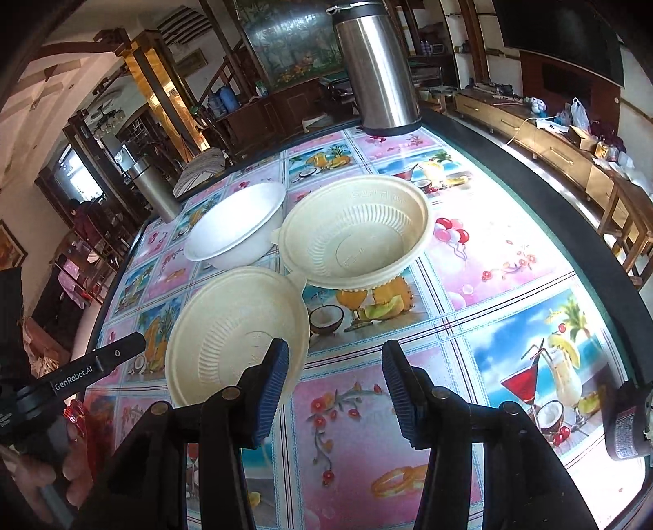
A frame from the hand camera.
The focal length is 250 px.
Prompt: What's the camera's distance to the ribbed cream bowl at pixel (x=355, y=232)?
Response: around 27.5 cm

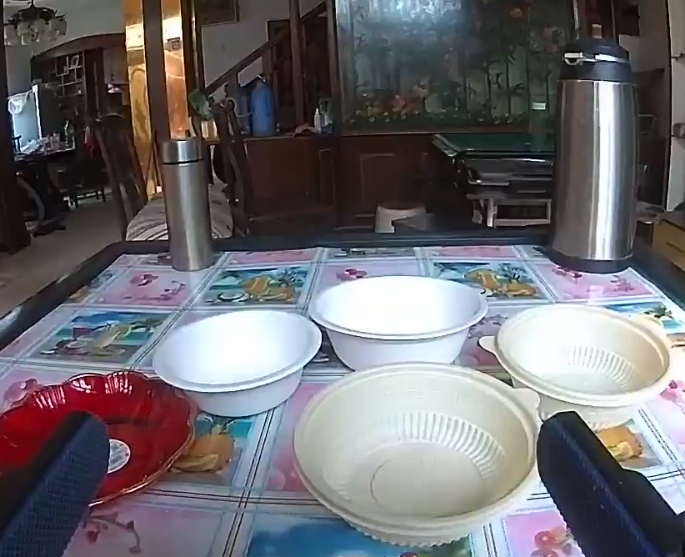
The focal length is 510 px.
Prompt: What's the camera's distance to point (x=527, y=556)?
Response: around 23.5 cm

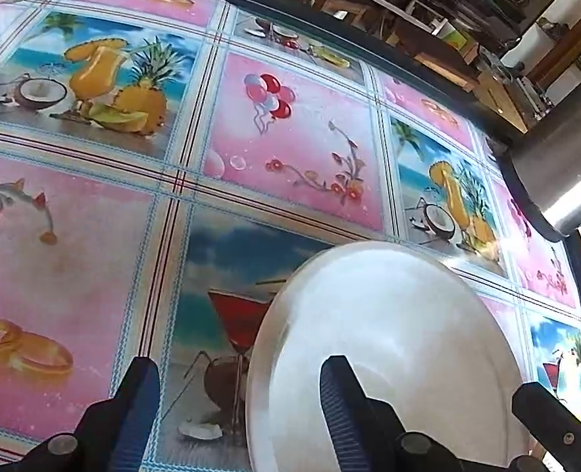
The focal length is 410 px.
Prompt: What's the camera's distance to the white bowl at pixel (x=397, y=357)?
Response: around 19.7 cm

